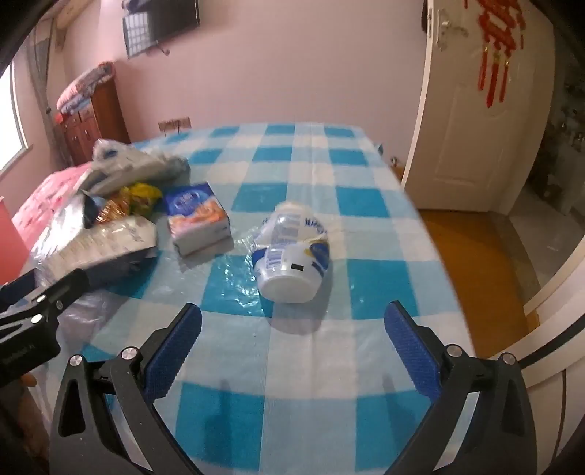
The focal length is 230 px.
- measured depth of the point at (280, 250): 15.7 cm
- the point at (244, 312) camera range: 15.6 cm
- which nearer the point at (267, 147) or the point at (131, 148): the point at (131, 148)
